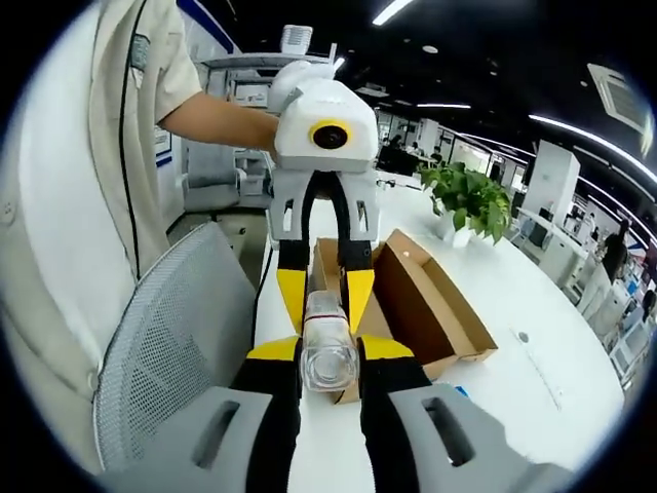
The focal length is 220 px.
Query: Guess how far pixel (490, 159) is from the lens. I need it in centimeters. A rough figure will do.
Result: Looks like 457 centimeters.
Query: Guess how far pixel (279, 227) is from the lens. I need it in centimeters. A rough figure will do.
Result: Looks like 15 centimeters.
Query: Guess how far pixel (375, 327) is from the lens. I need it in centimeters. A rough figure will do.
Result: Looks like 36 centimeters.
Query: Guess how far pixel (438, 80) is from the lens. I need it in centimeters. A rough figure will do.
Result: Looks like 316 centimeters.
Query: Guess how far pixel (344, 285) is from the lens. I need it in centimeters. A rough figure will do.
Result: Looks like 15 centimeters.
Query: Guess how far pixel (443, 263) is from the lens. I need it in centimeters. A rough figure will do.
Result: Looks like 59 centimeters.
